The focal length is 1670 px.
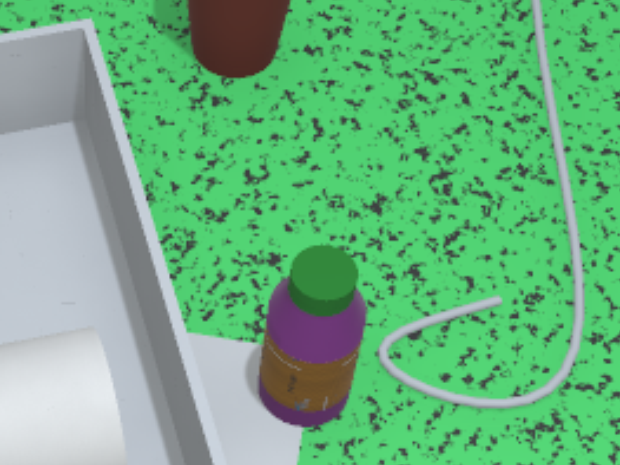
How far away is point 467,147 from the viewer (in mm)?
928

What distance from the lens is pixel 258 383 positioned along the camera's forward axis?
82.1 cm

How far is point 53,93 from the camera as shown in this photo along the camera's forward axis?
88.8 centimetres

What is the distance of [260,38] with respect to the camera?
0.917 meters

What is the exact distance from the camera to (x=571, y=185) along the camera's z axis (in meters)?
0.919

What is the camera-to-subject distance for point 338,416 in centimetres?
82.0

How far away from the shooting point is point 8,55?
0.854 meters
